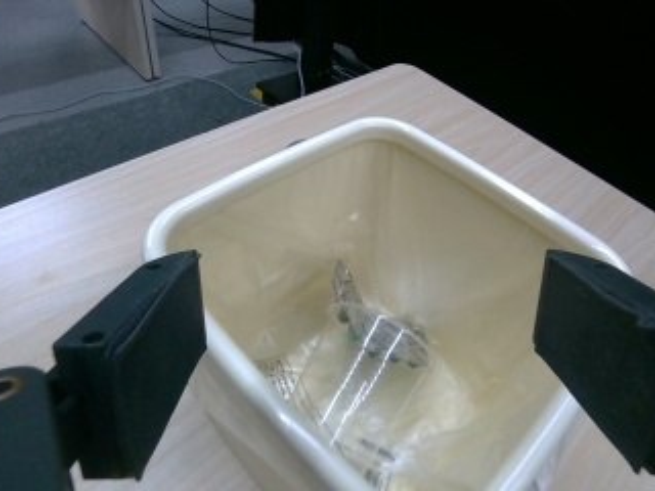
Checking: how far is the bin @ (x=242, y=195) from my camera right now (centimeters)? About 20.1 cm.
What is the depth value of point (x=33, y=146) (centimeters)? About 134.0 cm.
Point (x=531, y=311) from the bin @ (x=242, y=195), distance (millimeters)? About 161 mm.
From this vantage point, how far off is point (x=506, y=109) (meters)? About 1.132 m.
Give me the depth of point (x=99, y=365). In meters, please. About 0.062 m.
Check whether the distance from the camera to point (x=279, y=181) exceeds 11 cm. Yes.
